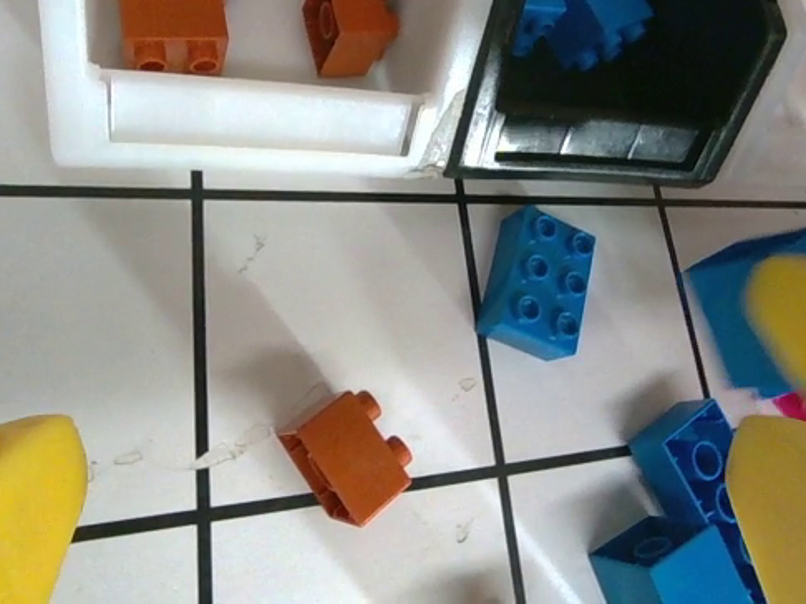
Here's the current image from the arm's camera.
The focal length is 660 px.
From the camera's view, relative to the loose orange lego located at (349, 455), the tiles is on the left.
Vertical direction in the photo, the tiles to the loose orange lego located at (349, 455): down.
